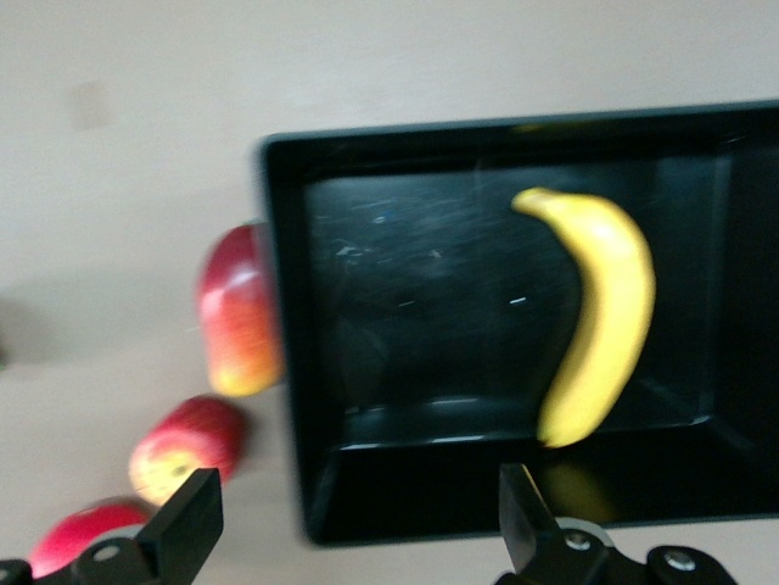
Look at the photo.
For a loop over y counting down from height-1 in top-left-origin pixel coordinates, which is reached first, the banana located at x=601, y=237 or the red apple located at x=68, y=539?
the red apple
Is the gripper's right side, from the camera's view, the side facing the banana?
yes
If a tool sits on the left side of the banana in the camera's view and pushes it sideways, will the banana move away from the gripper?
yes
